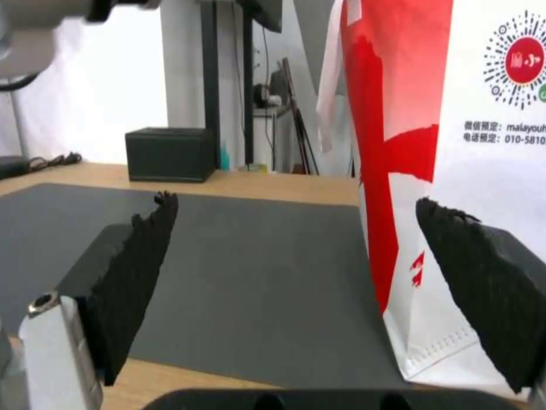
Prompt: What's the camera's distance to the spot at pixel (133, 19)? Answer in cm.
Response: 81.5 centimetres.

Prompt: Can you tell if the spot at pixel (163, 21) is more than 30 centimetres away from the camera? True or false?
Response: True.

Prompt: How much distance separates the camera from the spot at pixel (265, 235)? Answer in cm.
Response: 50.4 centimetres.

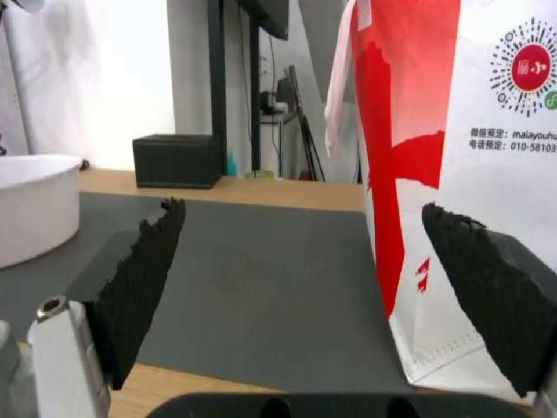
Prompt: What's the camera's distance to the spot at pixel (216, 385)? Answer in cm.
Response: 26.0 centimetres.

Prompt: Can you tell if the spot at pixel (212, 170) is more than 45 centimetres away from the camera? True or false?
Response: True.

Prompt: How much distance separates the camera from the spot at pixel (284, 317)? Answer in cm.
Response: 33.8 centimetres.

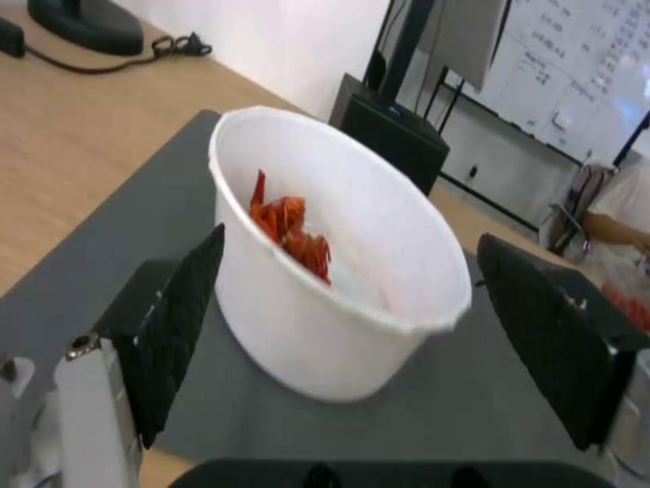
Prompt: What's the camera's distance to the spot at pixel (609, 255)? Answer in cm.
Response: 173.2 centimetres.

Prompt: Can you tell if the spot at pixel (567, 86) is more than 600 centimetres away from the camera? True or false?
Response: False.

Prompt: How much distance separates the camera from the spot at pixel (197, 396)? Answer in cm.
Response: 21.3 centimetres.

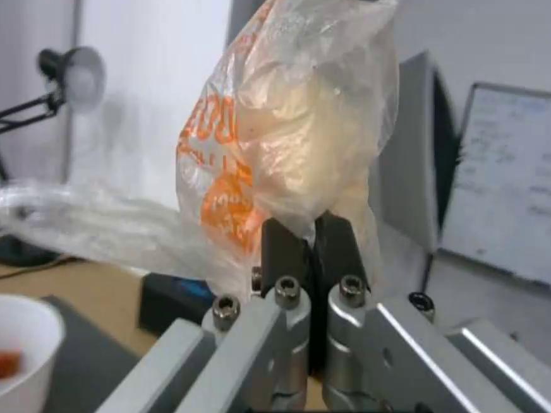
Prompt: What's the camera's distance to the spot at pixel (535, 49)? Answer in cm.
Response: 215.8 centimetres.

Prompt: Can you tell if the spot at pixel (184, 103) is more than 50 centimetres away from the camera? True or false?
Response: True.

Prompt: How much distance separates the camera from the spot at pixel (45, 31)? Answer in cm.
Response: 91.0 centimetres.

